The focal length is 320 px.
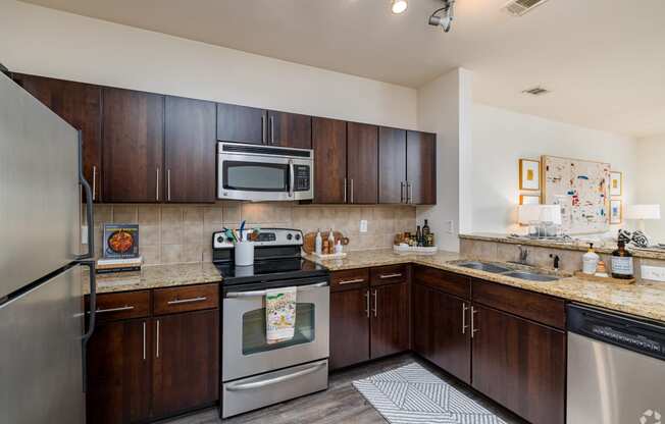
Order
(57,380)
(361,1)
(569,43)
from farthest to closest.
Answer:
(569,43) → (361,1) → (57,380)

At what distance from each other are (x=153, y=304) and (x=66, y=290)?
80cm

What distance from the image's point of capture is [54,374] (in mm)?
1031

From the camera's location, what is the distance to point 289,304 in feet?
7.10

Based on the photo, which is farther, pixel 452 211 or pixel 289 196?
pixel 452 211

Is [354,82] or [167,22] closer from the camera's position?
[167,22]

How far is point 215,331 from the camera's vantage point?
2057 millimetres

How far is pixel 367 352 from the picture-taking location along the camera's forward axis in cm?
261

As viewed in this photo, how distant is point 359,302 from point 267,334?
80 cm

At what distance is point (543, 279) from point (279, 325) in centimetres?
187

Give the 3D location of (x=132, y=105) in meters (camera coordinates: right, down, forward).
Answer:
(-1.32, -0.70, 2.10)

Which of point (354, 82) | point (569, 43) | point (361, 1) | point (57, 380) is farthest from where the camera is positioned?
point (354, 82)

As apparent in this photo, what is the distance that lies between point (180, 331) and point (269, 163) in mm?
1319

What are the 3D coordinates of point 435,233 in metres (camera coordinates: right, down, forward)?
(1.08, 0.23, 3.34)

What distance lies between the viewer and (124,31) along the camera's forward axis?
239cm

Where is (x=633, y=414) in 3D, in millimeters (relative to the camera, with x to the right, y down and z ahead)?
(1363, 916, 1437)

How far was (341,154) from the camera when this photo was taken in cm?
283

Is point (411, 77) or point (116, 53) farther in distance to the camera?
point (411, 77)

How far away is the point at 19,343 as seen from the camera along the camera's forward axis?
80 centimetres

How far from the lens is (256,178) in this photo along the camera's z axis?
2.45 metres

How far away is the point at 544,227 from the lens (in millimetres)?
2898

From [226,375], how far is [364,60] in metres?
2.80

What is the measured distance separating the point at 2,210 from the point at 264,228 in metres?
2.09
